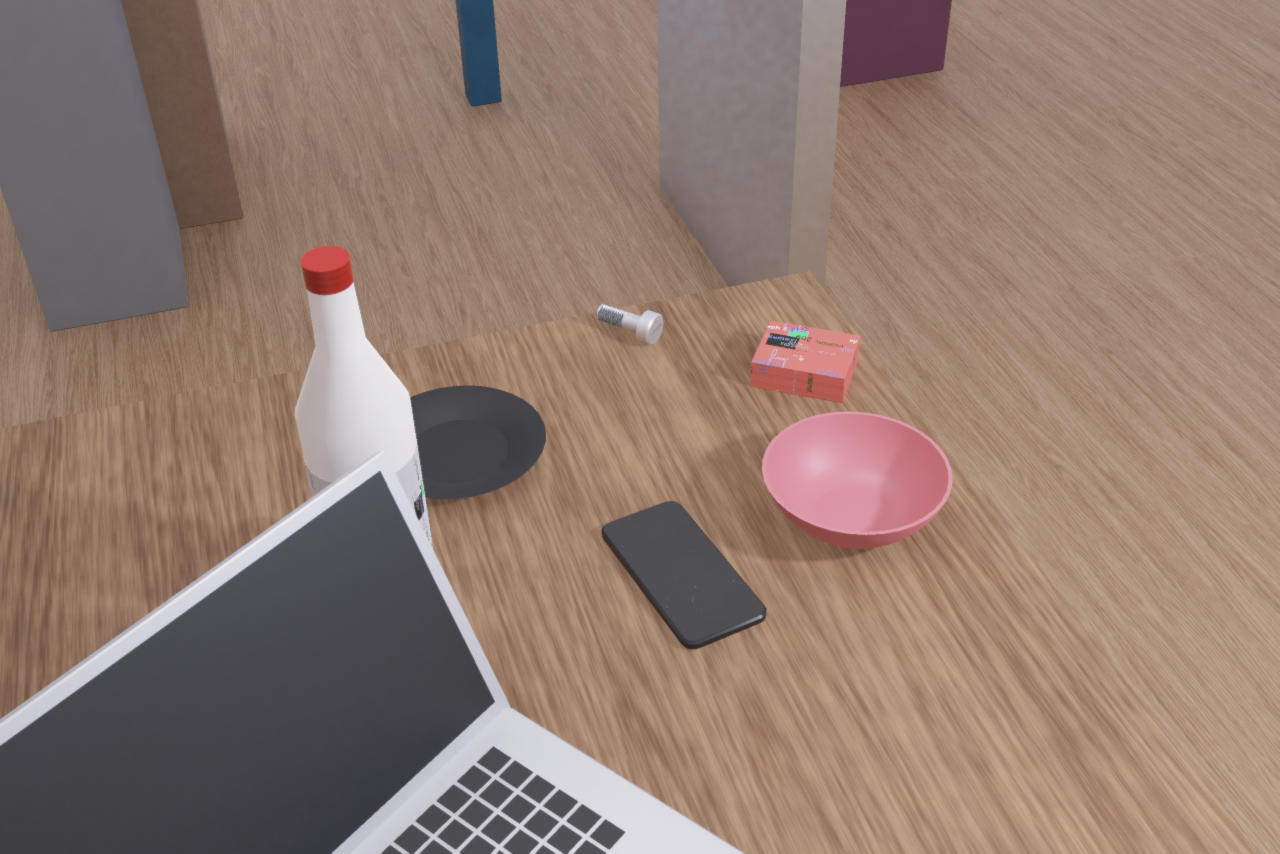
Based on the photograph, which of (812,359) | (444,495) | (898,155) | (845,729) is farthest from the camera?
(898,155)

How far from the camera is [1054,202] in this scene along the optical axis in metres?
2.934

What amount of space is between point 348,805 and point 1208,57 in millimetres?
3236

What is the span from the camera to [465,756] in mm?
930

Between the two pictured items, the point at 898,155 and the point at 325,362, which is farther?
the point at 898,155

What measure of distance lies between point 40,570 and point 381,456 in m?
0.373

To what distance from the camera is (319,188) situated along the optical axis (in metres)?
3.039

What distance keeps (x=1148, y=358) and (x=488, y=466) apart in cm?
168.9

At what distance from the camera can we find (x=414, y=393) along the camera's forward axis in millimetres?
1258

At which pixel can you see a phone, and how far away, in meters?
(683,575), 1.062 meters

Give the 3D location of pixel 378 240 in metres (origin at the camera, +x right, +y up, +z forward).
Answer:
(-0.530, 0.378, 2.867)

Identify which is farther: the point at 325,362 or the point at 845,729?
the point at 845,729

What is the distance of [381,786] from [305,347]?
5.865 feet

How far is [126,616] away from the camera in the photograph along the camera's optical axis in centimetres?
105.1

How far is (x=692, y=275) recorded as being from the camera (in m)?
2.743

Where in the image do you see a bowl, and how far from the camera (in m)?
[856, 478], 1.149 m

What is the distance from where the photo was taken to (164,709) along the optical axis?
0.788 m

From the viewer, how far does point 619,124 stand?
324.5 centimetres

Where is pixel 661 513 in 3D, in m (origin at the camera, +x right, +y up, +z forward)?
(0.017, -0.068, 1.116)
